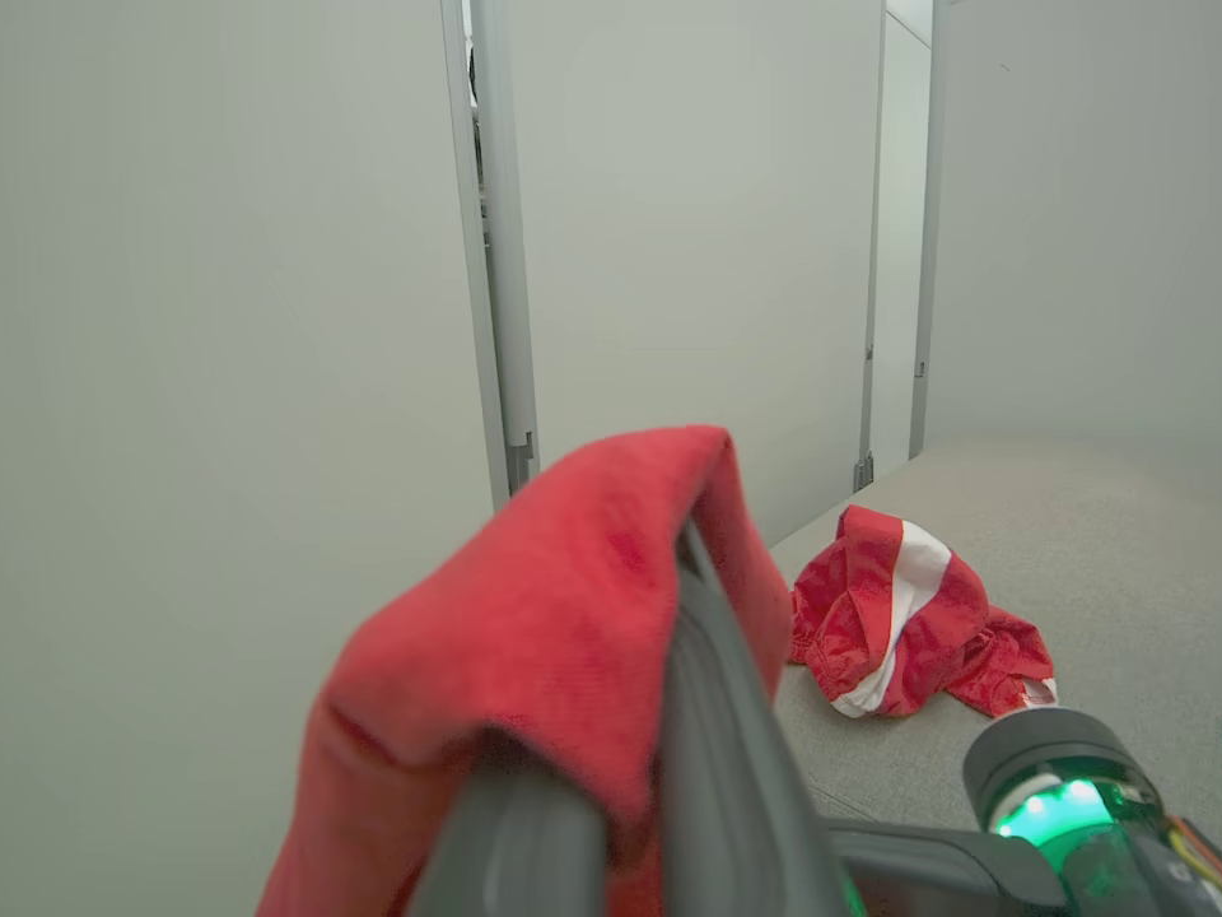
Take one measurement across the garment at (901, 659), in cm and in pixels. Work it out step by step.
True size ≈ 13.5 cm
Edge pixels: (851, 715), (977, 576)
Apparent size = √((977 - 851)² + (715 - 576)²) = 188 px
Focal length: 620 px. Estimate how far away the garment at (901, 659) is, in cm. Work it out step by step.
Depth = focal length · true size / apparent size = 620 · 13.5 / 188 = 44.5 cm
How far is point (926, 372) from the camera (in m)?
1.336
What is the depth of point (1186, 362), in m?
1.047
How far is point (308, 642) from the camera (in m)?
0.590
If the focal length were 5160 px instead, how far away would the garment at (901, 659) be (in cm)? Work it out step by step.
Depth = focal length · true size / apparent size = 5160 · 13.5 / 188 = 370.5 cm
